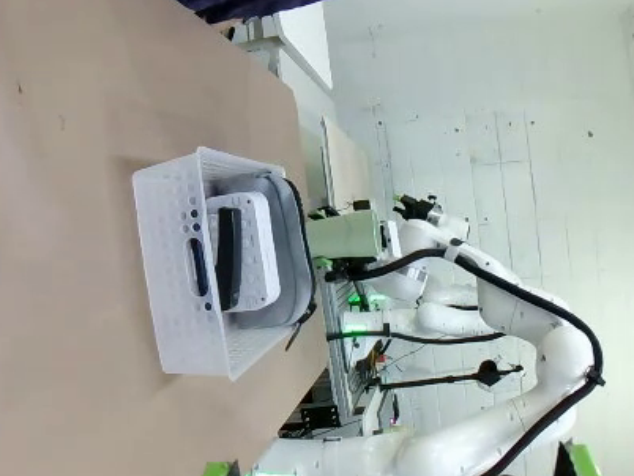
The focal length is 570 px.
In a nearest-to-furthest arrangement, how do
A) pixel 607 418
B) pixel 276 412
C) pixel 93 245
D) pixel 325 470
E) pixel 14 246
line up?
1. pixel 14 246
2. pixel 93 245
3. pixel 276 412
4. pixel 325 470
5. pixel 607 418

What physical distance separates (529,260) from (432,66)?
159.2 cm

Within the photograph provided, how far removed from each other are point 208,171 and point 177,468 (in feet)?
1.024

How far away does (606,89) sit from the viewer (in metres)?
3.637

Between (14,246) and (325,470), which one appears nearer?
(14,246)

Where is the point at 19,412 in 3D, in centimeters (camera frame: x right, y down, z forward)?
(-20.0, 10.9, 33.2)

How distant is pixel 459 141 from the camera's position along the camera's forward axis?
401.7cm

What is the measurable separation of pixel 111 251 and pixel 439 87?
3897mm

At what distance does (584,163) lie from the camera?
3.713m

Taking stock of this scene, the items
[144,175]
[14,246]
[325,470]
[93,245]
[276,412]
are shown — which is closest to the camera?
[14,246]

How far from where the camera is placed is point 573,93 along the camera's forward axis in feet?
12.225

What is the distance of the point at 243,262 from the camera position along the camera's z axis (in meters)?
0.619

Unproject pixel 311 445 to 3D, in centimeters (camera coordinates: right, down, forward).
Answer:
(-1.5, 42.1, 110.6)

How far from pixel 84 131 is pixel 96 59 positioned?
77 mm

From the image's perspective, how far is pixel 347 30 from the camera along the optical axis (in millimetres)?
4262

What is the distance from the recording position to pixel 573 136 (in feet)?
12.267

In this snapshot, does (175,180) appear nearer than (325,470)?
Yes

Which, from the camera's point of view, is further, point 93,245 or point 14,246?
point 93,245

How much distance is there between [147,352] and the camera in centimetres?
51.4

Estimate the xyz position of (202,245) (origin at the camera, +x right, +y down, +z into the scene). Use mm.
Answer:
(-103, 5, 504)

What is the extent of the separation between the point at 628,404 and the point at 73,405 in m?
4.168

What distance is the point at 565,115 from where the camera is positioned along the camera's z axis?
147.75 inches

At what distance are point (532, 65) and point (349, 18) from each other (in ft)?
4.556
